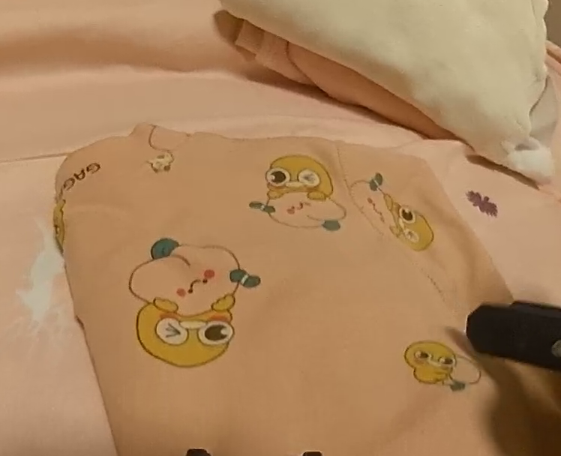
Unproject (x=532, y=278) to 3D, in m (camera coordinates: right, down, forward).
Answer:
(0.154, 0.023, 0.253)

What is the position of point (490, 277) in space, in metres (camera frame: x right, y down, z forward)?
(0.100, 0.019, 0.205)

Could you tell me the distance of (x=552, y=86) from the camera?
341 mm

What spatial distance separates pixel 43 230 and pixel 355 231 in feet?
0.453

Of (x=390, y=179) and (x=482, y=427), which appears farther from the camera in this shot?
(x=390, y=179)

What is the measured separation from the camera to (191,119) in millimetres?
281

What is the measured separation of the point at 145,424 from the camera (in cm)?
12.0

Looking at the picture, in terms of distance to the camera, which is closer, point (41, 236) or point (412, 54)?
point (41, 236)

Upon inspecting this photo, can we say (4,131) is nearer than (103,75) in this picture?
Yes

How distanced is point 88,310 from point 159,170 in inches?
2.77

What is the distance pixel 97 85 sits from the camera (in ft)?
0.985

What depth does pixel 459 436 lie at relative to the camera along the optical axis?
127 millimetres

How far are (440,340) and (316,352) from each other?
1.96 inches

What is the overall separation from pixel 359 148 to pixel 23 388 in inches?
7.53

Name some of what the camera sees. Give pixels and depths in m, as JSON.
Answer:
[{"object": "pink sheet", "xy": [3, 83], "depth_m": 0.281}]

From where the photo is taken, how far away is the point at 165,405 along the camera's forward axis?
123 millimetres

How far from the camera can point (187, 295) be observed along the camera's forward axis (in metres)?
0.150

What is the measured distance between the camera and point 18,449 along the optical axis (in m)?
0.114
